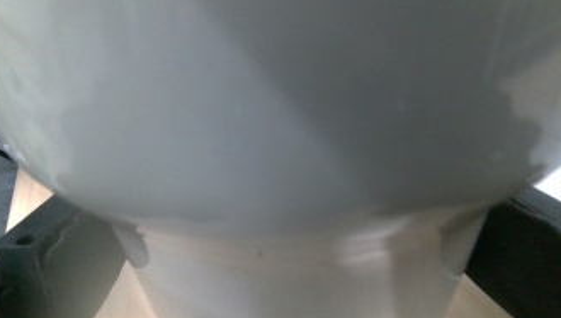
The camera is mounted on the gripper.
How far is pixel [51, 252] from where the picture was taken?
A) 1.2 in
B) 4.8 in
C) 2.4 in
C)
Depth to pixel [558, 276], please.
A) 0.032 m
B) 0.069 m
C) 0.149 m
B)
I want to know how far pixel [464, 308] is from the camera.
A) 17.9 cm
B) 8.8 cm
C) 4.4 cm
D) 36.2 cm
A)
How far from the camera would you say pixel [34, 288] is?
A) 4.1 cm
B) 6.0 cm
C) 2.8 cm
B)
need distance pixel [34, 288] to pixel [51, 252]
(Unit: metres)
0.006 m
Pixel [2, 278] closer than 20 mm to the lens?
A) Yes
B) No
B)
